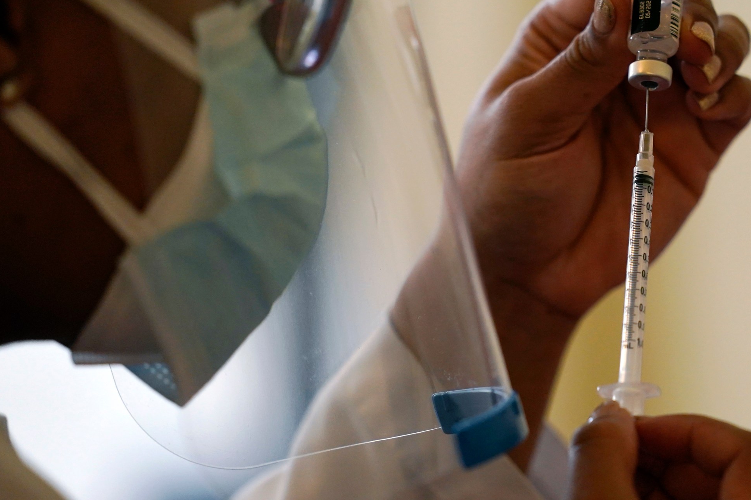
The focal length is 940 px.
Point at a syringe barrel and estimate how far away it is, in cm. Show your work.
Pixel: (637, 266)
Edges: (628, 381), (646, 132)
Span in pixels = √((646 − 628)² + (381 − 132)²) = 250 px
Actual span ≈ 8.9 cm
Distance from the camera = focal length × actual span ÷ span in pixels = 940 × 8.9 ÷ 250 = 33.5 cm
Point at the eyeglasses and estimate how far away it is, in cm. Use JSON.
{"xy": [307, 13], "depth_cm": 27.9}
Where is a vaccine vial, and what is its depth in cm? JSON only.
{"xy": [653, 34], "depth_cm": 31.3}
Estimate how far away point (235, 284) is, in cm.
27.5
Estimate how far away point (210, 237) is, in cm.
27.0
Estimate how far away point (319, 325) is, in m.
0.29
